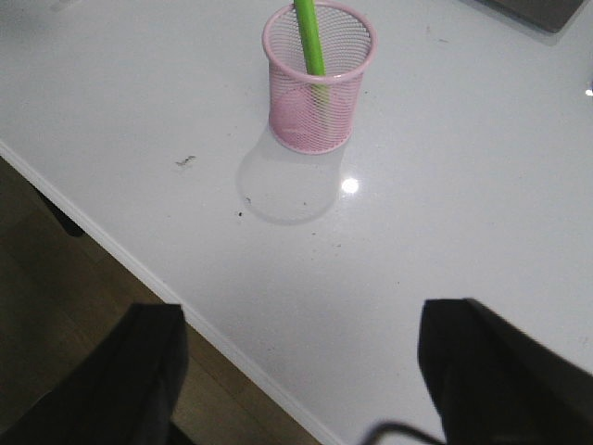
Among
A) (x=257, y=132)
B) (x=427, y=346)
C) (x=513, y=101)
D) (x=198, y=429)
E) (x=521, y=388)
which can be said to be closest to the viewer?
(x=521, y=388)

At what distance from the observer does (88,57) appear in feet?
1.54

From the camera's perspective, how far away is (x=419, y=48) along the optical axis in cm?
49.3

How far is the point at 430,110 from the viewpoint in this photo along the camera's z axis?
45.3 centimetres

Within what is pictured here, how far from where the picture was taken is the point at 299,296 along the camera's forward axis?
36.1 centimetres

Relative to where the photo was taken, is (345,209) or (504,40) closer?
(345,209)

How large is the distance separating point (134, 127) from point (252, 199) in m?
0.14

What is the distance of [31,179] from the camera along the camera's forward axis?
1.321ft

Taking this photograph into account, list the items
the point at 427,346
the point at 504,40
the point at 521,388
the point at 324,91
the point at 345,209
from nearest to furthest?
the point at 521,388 → the point at 427,346 → the point at 324,91 → the point at 345,209 → the point at 504,40

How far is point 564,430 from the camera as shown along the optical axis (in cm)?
6.9

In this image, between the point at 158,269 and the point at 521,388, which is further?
the point at 158,269

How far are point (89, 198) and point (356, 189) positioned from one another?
232 mm

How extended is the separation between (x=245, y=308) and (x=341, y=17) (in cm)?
24.8

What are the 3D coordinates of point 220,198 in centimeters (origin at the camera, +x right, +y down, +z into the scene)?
(-6.4, -1.1, 39.9)

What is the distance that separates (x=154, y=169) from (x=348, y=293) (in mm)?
204

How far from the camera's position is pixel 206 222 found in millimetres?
388

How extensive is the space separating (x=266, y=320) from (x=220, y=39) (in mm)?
306

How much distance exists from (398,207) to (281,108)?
0.13 metres

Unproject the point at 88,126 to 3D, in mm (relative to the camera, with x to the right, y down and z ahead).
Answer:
(-192, -80, 429)

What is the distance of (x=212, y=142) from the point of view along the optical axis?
0.43 m

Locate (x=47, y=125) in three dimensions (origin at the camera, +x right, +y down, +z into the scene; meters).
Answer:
(-0.229, -0.080, 0.428)

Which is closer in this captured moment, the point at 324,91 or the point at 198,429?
the point at 324,91

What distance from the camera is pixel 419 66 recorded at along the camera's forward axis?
480 mm
